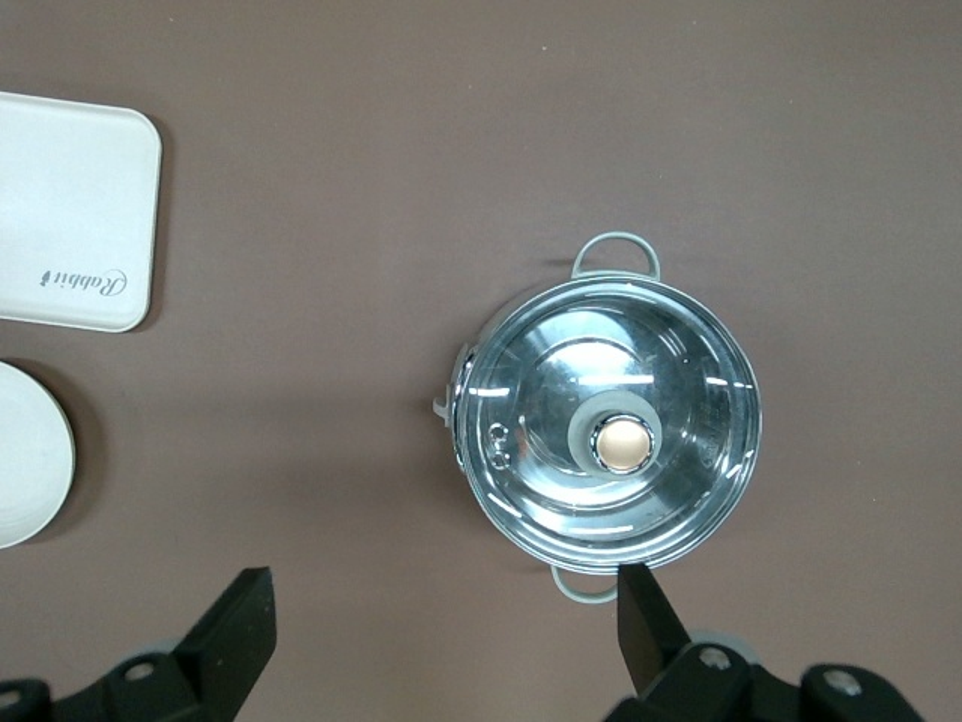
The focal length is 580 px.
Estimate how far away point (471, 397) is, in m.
0.473
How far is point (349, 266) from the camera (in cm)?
58.8
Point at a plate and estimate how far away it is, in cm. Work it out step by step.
Location: (35, 427)
Endpoints: (37, 382), (37, 533)
Apparent span = 533 − 382 = 151 px
Actual span ≈ 15.6 cm
Distance = focal length × actual span / apparent span = 580 × 15.6 / 151 = 59.9 cm
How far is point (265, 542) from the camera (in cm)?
61.3
